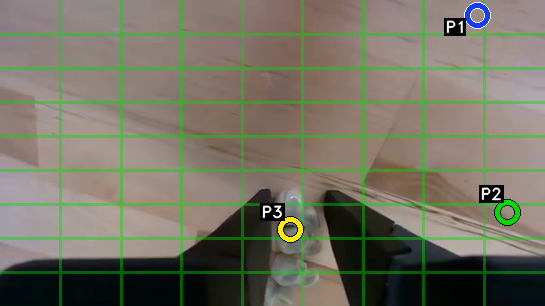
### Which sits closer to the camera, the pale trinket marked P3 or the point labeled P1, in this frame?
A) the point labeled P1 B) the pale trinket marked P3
A

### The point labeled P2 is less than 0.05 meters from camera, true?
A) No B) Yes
A

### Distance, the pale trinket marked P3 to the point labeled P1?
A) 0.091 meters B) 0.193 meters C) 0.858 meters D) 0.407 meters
A

